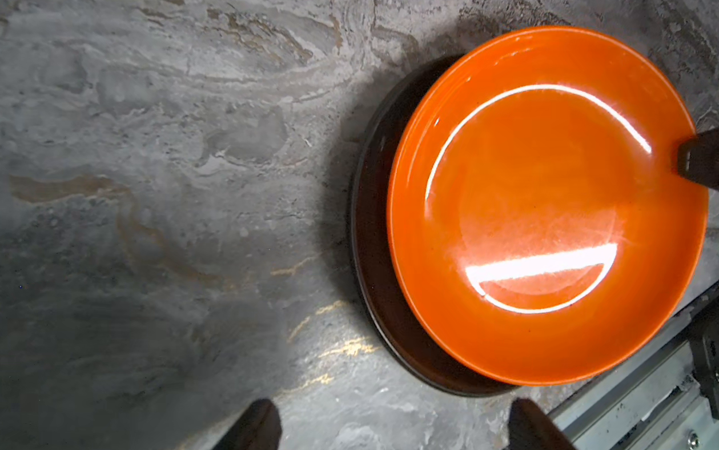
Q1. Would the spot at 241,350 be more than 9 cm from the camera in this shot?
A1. Yes

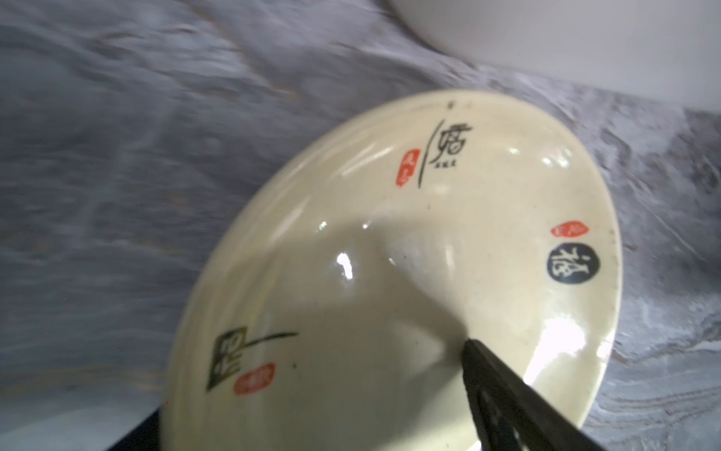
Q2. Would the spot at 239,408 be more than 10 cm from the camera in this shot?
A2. No

